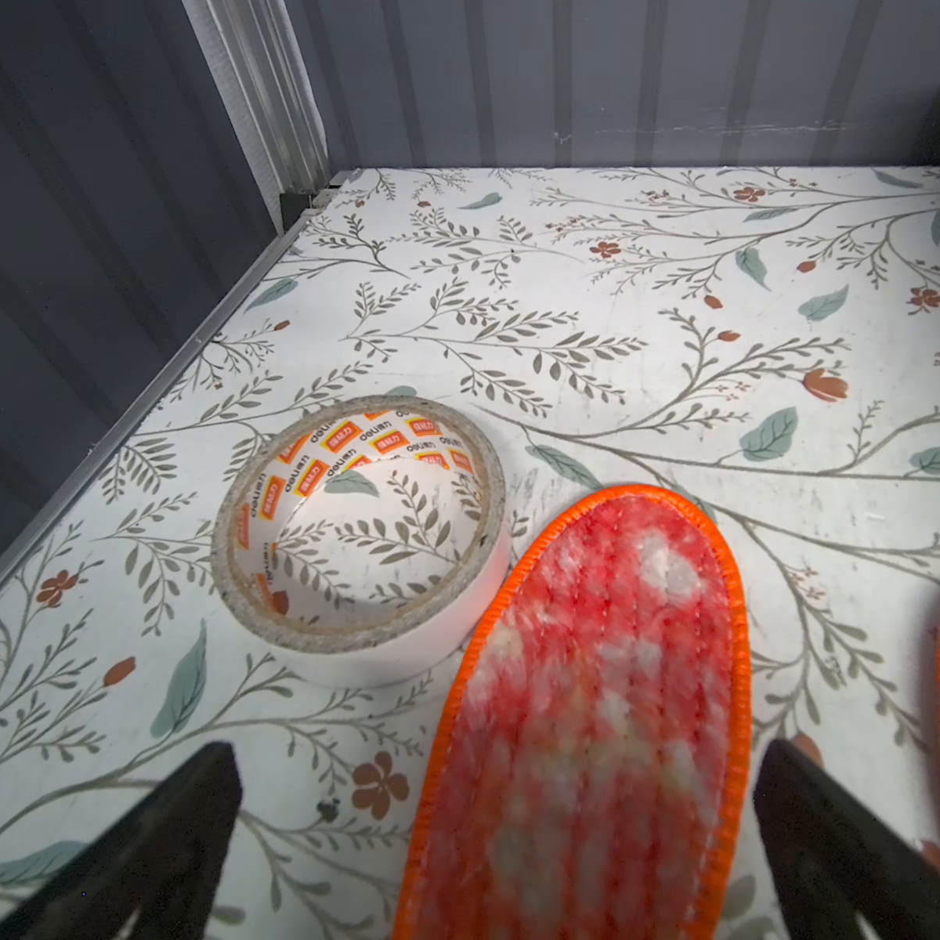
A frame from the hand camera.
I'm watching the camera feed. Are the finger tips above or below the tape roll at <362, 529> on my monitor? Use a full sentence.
The finger tips appear below the tape roll at <362, 529> in the frame.
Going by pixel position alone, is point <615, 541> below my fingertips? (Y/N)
N.
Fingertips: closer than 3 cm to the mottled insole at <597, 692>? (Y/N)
N
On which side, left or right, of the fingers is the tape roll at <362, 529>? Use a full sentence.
To line up with the tape roll at <362, 529>, the gripper must shift left.
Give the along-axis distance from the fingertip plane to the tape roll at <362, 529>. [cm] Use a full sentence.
The gripper's remaining advance to be level with the tape roll at <362, 529> is 9.3 cm.
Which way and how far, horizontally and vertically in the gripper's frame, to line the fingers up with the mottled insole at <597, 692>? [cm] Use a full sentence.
Aligning the claw with the mottled insole at <597, 692> in the tool frame takes 2.7 cm right and 2.5 cm down.
